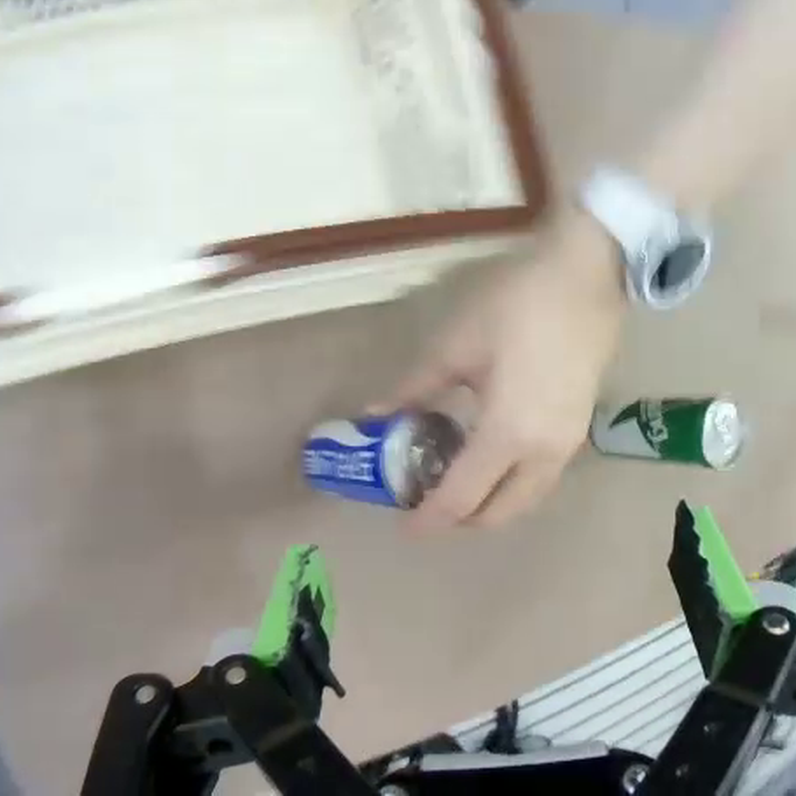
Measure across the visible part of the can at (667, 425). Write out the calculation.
Actual size ≈ 4.6 cm
Edge pixels: (667, 399), (667, 460)
Apparent size = 460 − 399 = 61 px
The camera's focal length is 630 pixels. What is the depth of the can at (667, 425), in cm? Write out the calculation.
Distance from the camera = focal length × actual size ÷ apparent size = 630 × 4.6 ÷ 61 = 47.5 cm
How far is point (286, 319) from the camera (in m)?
0.428
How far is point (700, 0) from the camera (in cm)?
179.8
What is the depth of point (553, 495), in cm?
52.5
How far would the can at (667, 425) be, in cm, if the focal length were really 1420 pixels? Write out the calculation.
Distance from the camera = focal length × actual size ÷ apparent size = 1420 × 4.6 ÷ 61 = 107.1 cm
